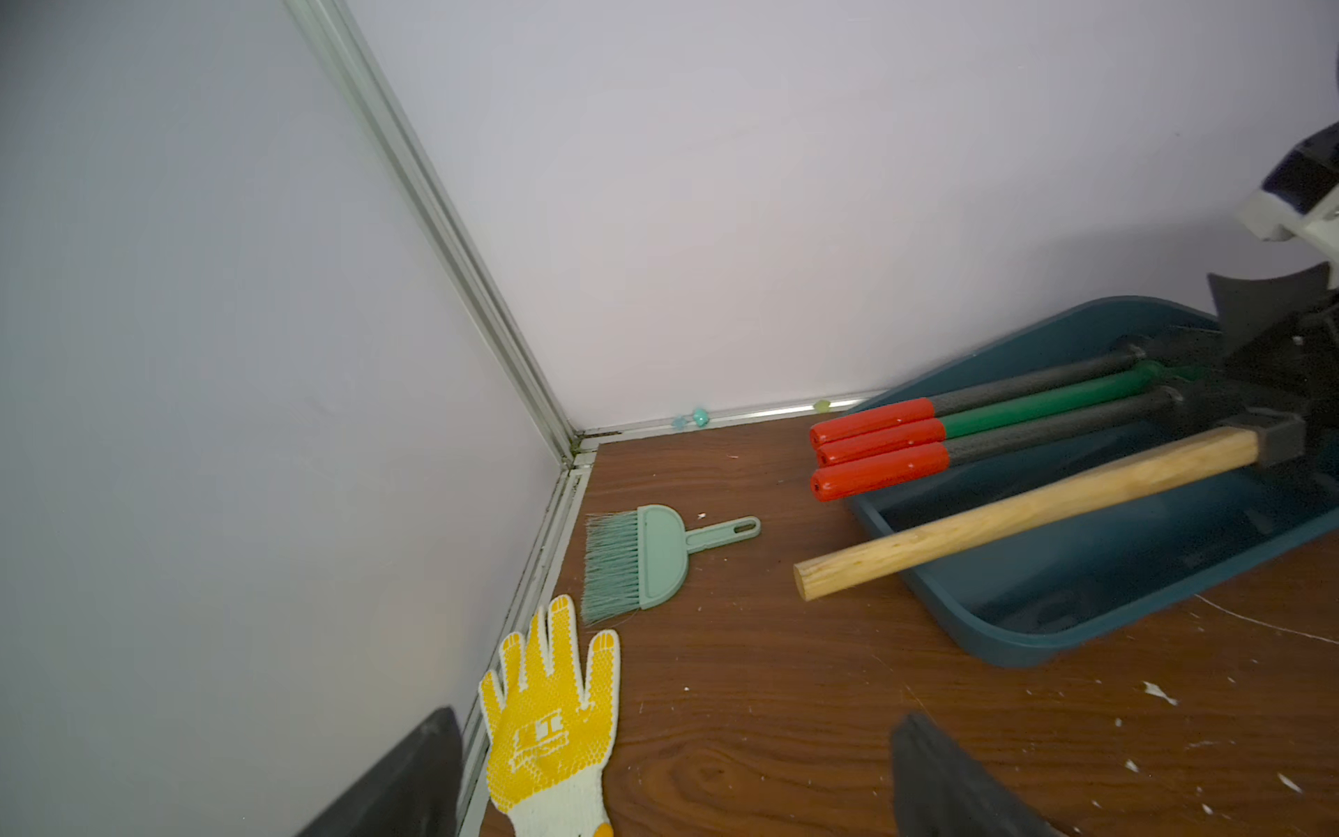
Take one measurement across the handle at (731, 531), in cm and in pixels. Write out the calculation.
Real span ≈ 8.0 cm
Endpoints: (685, 543), (760, 524)
Span in the image = √((760 - 685)² + (543 - 524)²) = 77 px
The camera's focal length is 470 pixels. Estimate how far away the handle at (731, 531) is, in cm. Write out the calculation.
Depth = focal length · real span / span in the image = 470 · 8.0 / 77 = 48.8 cm
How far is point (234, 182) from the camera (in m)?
0.32
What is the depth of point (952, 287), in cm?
48.2
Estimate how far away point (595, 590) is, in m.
0.48
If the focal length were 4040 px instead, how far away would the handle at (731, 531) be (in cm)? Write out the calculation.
Depth = focal length · real span / span in the image = 4040 · 8.0 / 77 = 419.7 cm
